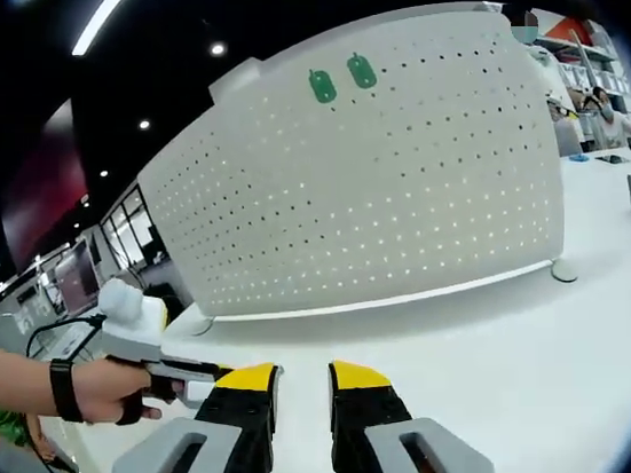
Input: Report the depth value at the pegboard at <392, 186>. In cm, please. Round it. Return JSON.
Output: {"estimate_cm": 28}
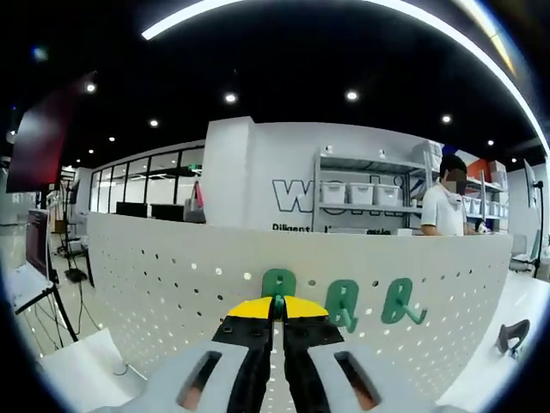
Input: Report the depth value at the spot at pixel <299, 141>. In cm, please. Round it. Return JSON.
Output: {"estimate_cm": 254}
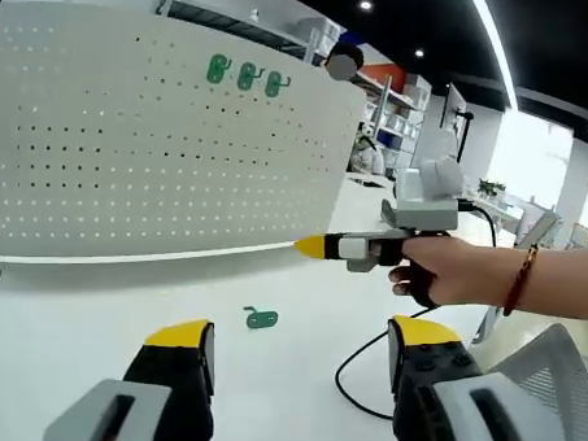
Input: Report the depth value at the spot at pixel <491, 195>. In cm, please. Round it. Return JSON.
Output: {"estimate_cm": 315}
